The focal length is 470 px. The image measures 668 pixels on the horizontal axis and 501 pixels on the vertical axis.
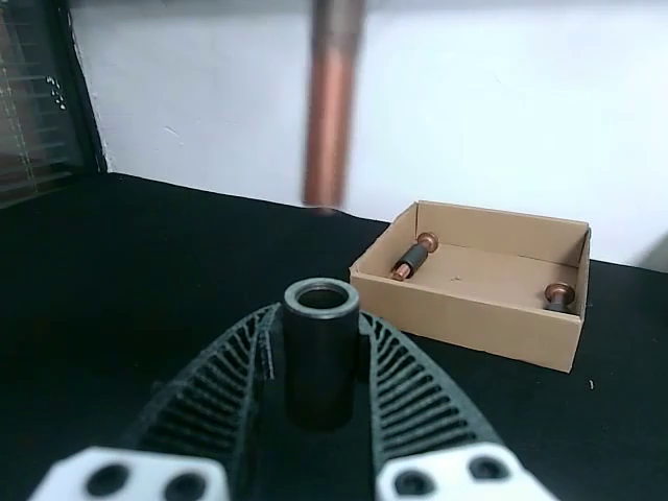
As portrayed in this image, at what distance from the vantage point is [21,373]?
245 mm

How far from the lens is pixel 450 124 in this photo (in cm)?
33.8

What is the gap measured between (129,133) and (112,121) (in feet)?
0.078

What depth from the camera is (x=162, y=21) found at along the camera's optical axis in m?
0.409

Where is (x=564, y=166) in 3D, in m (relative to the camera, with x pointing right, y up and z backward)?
(0.156, 0.052, -0.317)

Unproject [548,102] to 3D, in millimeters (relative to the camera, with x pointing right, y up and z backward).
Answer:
(141, 91, -306)

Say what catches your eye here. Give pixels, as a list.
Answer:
- upright sleeve [320, 365]

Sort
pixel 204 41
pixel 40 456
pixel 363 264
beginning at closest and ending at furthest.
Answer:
pixel 40 456 → pixel 363 264 → pixel 204 41

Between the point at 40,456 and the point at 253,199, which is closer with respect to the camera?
the point at 40,456

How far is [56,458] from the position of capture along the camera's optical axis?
0.193 meters

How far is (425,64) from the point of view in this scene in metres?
0.330

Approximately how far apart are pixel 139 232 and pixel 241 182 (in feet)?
0.331

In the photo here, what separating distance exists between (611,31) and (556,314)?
0.176 m

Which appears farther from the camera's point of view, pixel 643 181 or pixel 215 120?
pixel 215 120

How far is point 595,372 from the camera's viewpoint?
0.229 m

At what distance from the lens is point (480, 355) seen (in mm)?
243

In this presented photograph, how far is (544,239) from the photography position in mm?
296

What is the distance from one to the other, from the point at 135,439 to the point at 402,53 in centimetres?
32.1
